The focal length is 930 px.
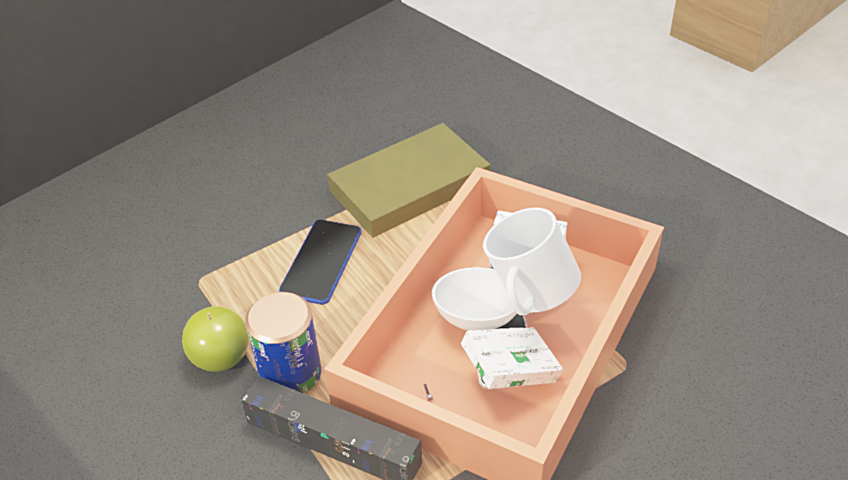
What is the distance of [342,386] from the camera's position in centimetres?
102.8

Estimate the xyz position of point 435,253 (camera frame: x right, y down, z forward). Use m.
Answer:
(0.015, 0.017, 1.179)

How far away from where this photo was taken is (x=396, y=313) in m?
1.125

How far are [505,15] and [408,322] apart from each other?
6.069ft

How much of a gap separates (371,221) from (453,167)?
0.506 feet

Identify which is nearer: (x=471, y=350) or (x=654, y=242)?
(x=471, y=350)

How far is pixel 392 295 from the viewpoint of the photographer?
109.6 cm

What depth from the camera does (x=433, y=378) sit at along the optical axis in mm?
1097

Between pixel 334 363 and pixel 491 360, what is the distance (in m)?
0.174

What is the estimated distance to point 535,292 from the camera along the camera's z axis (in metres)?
1.056

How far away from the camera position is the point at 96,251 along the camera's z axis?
1271 mm

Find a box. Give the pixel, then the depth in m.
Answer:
(511, 357), 1.049 m

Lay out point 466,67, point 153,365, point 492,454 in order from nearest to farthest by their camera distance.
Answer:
point 492,454, point 153,365, point 466,67

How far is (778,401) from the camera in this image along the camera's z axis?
1063 mm

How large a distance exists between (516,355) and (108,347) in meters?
0.504

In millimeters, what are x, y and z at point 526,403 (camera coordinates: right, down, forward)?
(118, 188, 1068)

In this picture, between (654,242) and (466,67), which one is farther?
(466,67)

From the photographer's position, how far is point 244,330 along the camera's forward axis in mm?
1098
